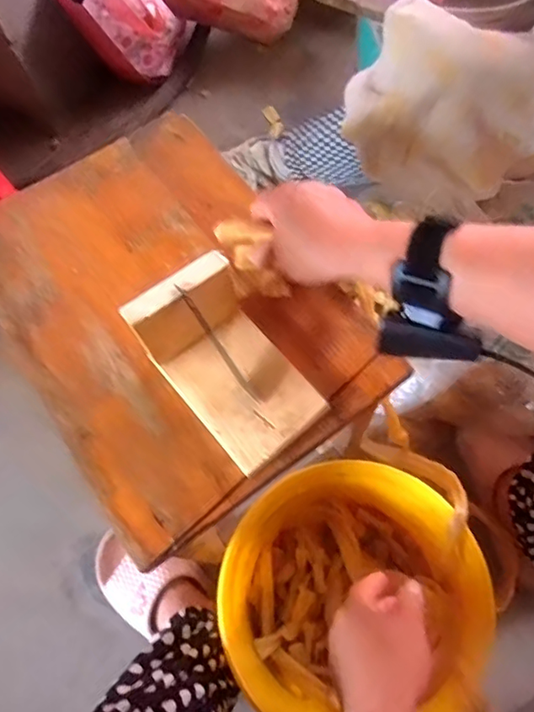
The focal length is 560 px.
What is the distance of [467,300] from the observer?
321 mm

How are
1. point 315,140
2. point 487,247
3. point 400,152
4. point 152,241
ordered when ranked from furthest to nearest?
point 315,140 → point 400,152 → point 152,241 → point 487,247

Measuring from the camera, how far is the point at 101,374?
43.2 cm

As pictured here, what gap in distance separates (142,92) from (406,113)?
66.2 cm

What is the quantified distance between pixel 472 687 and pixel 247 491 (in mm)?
295

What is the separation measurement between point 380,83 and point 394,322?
0.484 meters

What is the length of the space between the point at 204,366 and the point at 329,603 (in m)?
0.391

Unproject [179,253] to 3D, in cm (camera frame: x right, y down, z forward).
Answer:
(-7.3, -8.7, 47.1)

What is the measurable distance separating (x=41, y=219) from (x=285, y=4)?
87.0 centimetres

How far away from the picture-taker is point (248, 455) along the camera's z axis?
15.14 inches

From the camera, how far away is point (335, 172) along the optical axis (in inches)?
34.17

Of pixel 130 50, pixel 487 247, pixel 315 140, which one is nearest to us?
pixel 487 247

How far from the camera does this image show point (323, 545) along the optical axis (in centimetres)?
68.6

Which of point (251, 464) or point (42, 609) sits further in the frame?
point (42, 609)

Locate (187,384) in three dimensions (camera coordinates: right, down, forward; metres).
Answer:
(-0.057, 0.020, 0.405)

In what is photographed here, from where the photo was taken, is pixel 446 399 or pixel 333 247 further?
pixel 446 399

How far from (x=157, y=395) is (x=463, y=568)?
377 millimetres

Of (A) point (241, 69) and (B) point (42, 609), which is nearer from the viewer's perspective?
(B) point (42, 609)

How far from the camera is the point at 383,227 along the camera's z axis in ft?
1.159

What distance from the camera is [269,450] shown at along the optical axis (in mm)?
386

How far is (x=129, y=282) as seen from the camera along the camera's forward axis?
463 millimetres

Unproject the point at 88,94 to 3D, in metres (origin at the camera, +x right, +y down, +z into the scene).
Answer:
(-0.345, -0.506, 1.071)

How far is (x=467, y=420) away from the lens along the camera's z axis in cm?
77.0
